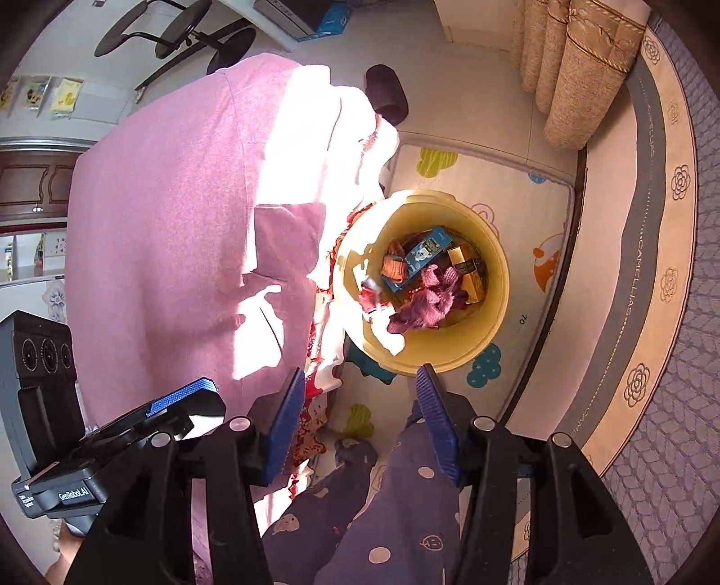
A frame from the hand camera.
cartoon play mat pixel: (509, 202)
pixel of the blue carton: (425, 252)
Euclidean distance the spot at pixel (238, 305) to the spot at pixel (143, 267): 18.0cm.
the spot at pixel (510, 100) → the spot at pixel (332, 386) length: 89.6cm.
